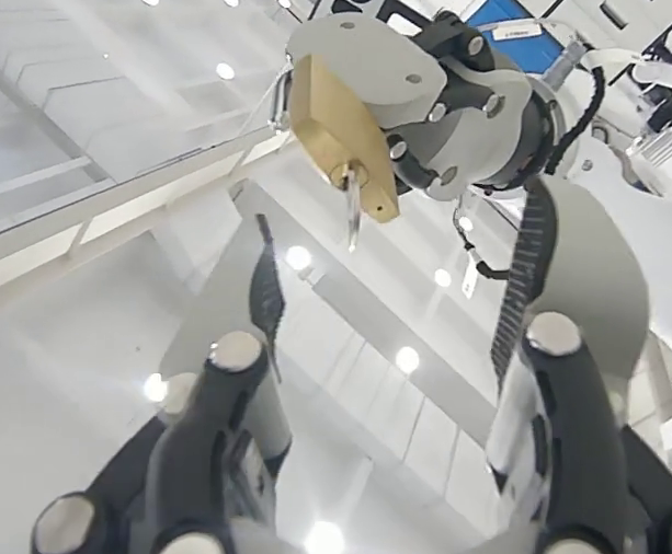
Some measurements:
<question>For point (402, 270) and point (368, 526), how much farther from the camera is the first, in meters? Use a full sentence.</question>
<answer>Subtracting the depth of point (368, 526) from that of point (402, 270) gives 1.30 m.</answer>
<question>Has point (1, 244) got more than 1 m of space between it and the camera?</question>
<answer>yes</answer>
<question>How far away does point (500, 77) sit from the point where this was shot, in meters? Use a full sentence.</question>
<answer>From the lens, point (500, 77) is about 0.23 m away.</answer>
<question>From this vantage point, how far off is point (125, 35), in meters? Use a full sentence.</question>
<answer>Measured from the camera, point (125, 35) is 4.41 m away.</answer>
